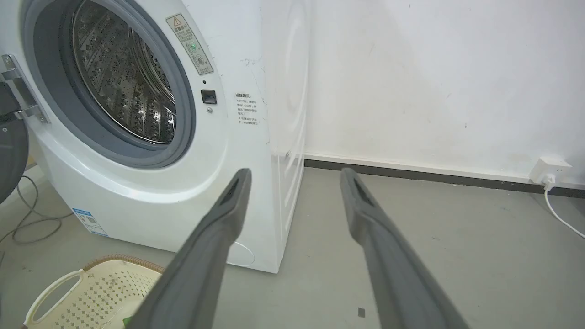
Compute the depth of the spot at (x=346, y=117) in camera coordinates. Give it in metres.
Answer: about 0.838 m
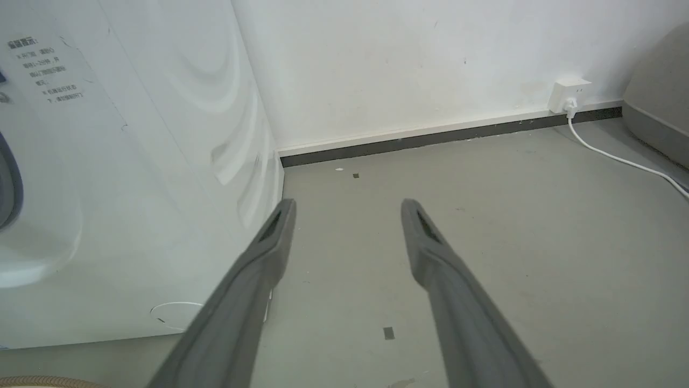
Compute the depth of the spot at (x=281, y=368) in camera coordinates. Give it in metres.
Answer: about 0.444 m
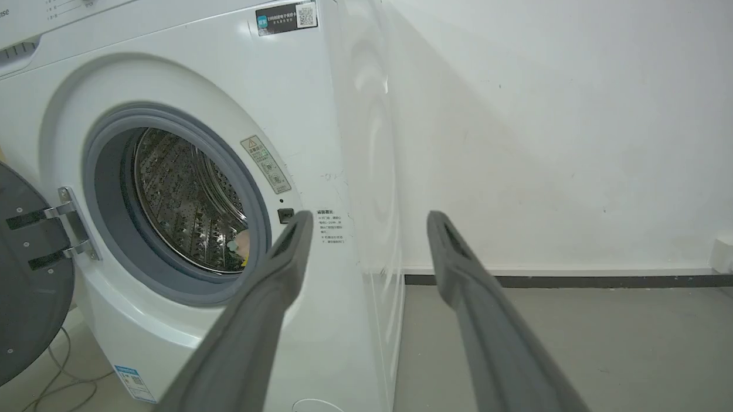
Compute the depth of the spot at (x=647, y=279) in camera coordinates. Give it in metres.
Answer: about 0.804 m
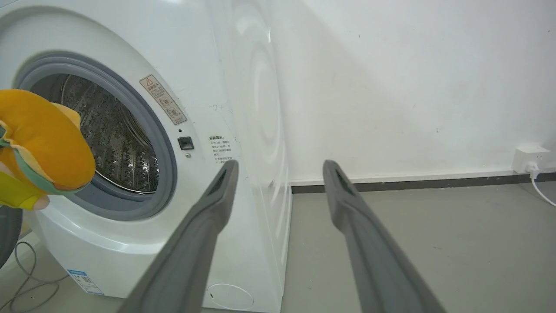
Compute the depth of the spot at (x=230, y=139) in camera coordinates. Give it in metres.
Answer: about 0.316 m
